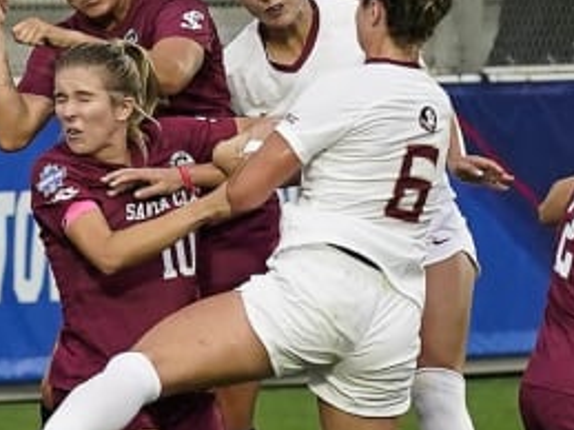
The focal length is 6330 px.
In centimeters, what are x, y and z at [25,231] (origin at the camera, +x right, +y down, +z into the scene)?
(-136, 9, 3302)

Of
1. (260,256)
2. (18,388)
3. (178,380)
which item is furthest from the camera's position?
(18,388)

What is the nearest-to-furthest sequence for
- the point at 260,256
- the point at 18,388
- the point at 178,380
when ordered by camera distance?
1. the point at 178,380
2. the point at 260,256
3. the point at 18,388

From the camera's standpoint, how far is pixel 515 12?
118ft

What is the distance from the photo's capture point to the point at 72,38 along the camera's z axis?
58.9 feet

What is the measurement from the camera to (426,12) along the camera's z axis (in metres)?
16.2

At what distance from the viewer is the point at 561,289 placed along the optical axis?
18.9 m

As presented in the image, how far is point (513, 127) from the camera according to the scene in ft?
117

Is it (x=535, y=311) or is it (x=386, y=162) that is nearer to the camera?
(x=386, y=162)

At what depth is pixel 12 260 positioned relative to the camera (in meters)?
33.1

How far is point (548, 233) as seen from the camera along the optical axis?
118 feet

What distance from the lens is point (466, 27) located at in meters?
35.5

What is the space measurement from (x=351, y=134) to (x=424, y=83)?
0.38 m

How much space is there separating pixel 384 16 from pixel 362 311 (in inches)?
30.8

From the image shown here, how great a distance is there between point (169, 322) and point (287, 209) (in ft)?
3.67

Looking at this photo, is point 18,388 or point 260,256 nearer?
point 260,256

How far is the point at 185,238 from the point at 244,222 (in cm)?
243

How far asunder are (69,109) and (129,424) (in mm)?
880

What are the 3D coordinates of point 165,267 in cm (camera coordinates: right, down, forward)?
(-32, 14, 1670)

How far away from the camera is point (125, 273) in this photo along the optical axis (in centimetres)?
1661

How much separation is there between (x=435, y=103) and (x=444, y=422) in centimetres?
421

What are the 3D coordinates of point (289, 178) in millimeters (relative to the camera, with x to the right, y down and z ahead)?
(6, -92, 15965)

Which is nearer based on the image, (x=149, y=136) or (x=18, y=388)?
(x=149, y=136)
